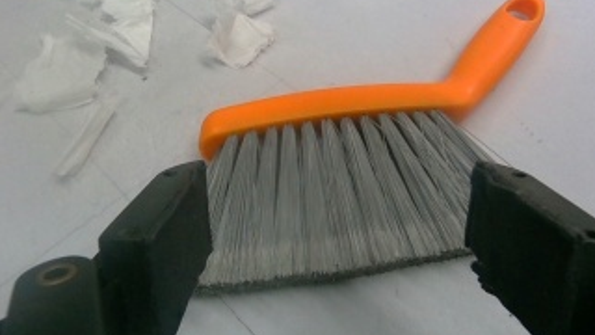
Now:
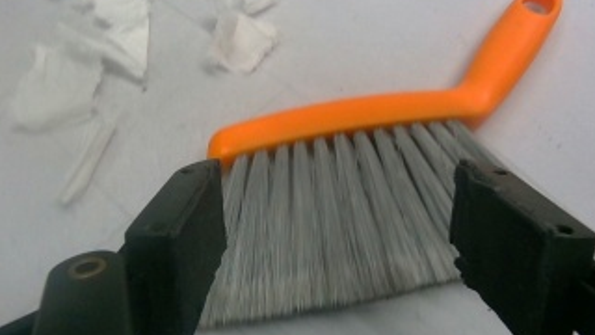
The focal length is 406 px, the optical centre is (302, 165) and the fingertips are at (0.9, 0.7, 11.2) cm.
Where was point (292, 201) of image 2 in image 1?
[278, 178]
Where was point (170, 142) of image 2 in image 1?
[165, 126]
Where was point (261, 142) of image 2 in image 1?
[252, 123]
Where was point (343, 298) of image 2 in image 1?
[322, 268]
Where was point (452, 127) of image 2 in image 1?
[435, 117]
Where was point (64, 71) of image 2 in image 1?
[69, 59]
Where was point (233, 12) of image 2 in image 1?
[232, 11]
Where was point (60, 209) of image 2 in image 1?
[56, 183]
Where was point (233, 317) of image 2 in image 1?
[215, 281]
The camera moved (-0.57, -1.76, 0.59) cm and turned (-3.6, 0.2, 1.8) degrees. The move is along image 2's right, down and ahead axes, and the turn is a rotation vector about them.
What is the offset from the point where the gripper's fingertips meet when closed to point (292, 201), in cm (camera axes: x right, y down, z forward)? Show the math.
Same point in image 1: (278, 178)
Lens distortion: small
With the camera's turn undone = (278, 178) rotated by (3.6, -0.2, -1.8) degrees = (277, 153)
Shift in y = 153 − 201 = -48 px
Pixels from centre = 153 − 165 = -12 px
Depth = (focal length × move down − pixels from centre × move ahead) / shift = (406 × (-1.76) − (-12) × 0.59) / (-48) = (-714.56 − (-7.08)) / (-48) = -707.48 / (-48) = 14.7 cm
Right of the camera = (x − centre x) × depth / focal length = (292 − 302) × 14.7 / 406 = -0.4 cm
Down from the camera = (y − centre y) × depth / focal length = (201 − 165) × 14.7 / 406 = 1.3 cm
Offset = (right, down, depth) − fingertips = (-0.4, 1.3, 14.7) − (0.9, 0.7, 11.2) = (-1.3, 0.6, 3.5) cm
Between the fingers? no
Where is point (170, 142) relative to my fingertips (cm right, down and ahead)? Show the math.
Same point in image 1: (165, 126)
Lens distortion: small
With the camera's turn undone = (165, 126) rotated by (3.6, -0.2, -1.8) degrees = (161, 104)
Shift in y = 104 − 142 = -38 px
Pixels from centre = 104 − 165 = -61 px
Depth = (focal length × move down − pixels from centre × move ahead) / shift = (406 × (-1.76) − (-61) × 0.59) / (-38) = (-714.56 − (-35.99)) / (-38) = -678.57 / (-38) = 17.9 cm
Right of the camera = (x − centre x) × depth / focal length = (170 − 302) × 17.9 / 406 = -5.8 cm
Down from the camera = (y − centre y) × depth / focal length = (142 − 165) × 17.9 / 406 = -1.0 cm
Offset = (right, down, depth) − fingertips = (-5.8, -1.0, 17.9) − (0.9, 0.7, 11.2) = (-6.7, -1.7, 6.7) cm
Between the fingers? no
